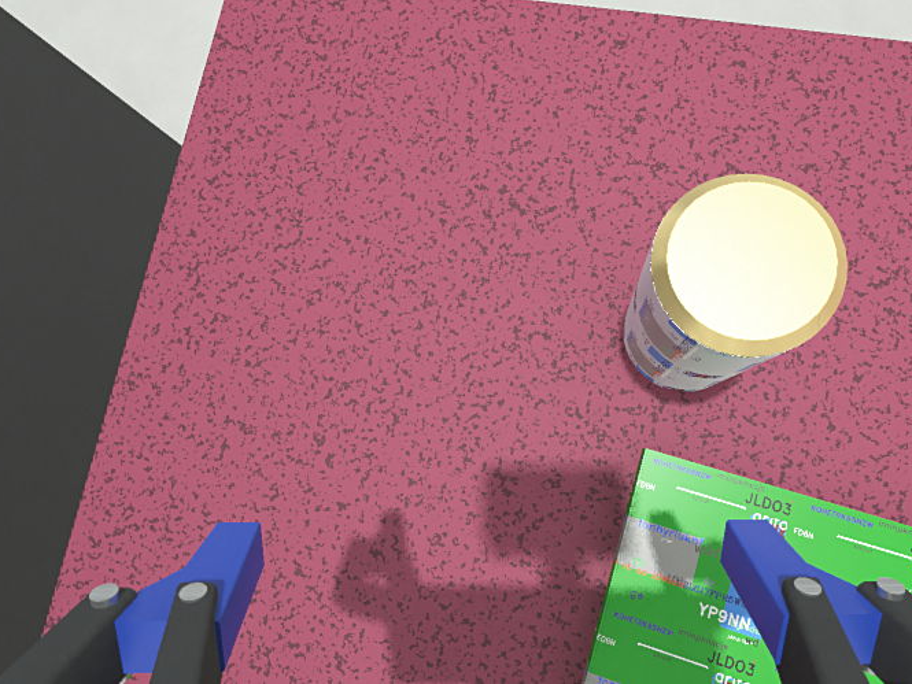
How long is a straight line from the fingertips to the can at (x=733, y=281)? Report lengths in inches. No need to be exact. About 4 in.
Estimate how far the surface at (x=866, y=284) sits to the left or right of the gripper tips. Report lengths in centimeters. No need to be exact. Roughly 18 cm right.
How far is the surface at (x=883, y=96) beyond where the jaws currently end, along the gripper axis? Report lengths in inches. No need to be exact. 9 in along the approach axis.
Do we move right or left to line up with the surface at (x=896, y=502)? Right, that's it.
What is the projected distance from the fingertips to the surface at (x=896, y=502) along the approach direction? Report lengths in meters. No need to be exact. Roughly 0.13 m.
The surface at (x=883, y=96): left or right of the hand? Right, judging by the image.
